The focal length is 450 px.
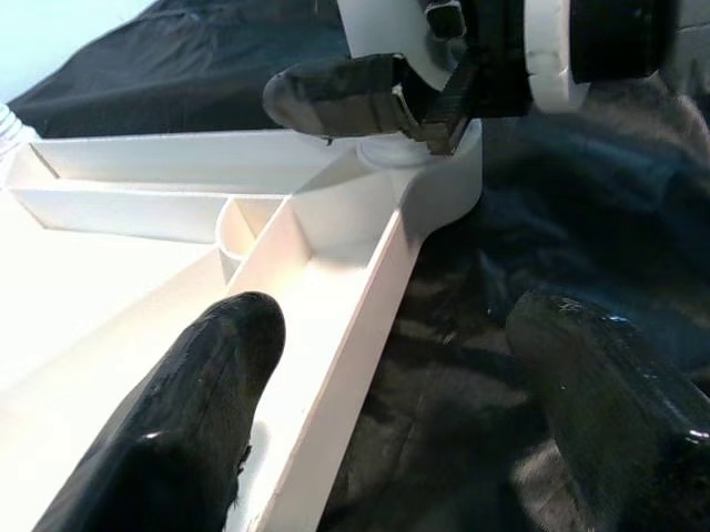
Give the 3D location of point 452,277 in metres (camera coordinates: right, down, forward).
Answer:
(0.037, 0.005, 0.183)

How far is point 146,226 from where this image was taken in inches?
9.40

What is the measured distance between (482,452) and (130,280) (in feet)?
0.583

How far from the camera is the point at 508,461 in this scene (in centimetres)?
13.2

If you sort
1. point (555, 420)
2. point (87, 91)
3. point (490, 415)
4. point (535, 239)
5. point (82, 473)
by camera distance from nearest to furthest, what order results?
point (82, 473)
point (555, 420)
point (490, 415)
point (535, 239)
point (87, 91)

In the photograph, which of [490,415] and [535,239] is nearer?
[490,415]

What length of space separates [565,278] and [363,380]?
85 mm

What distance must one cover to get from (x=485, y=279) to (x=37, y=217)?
0.897 feet

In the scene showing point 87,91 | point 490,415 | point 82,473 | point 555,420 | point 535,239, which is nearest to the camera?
point 82,473

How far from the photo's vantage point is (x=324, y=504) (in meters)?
0.136

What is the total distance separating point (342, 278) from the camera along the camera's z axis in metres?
0.192

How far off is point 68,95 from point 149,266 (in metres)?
0.374

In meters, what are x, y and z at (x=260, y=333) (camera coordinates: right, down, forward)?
(-0.020, 0.013, 0.089)

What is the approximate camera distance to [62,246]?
25.9 cm

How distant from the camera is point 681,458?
55mm

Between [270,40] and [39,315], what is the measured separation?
12.42 inches

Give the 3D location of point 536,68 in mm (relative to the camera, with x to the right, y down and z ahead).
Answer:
(52, -58, 132)

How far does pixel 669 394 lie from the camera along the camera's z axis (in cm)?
5.9

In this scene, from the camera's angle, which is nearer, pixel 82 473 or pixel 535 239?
pixel 82 473

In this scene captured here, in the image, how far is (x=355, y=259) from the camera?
0.650ft

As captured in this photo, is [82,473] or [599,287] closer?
[82,473]

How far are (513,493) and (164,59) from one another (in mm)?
514

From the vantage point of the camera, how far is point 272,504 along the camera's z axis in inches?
4.27
